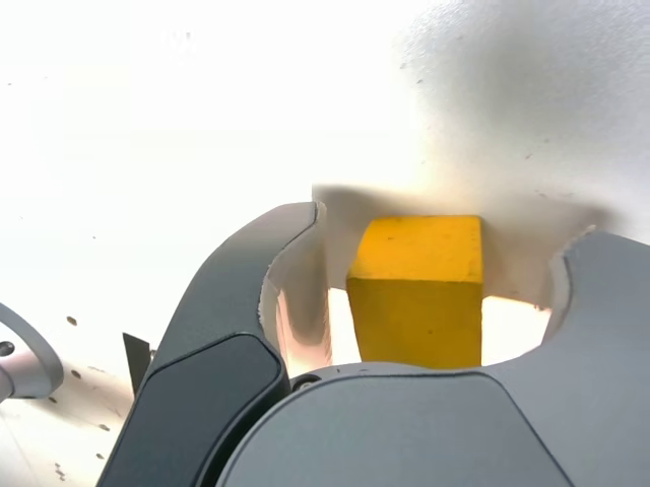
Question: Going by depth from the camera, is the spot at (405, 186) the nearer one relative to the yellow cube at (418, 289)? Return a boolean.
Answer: False

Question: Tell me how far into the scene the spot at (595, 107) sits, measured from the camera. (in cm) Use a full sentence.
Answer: From where the picture was taken, the spot at (595, 107) is about 11.1 centimetres away.

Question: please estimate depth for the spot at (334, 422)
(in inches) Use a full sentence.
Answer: The depth of the spot at (334, 422) is 2.2 inches.

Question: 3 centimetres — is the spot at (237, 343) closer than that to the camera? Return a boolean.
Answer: False

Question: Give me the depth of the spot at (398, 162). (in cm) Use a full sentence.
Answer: The camera sees the spot at (398, 162) at a depth of 13.7 centimetres.

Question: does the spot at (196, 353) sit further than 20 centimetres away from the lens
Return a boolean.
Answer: False

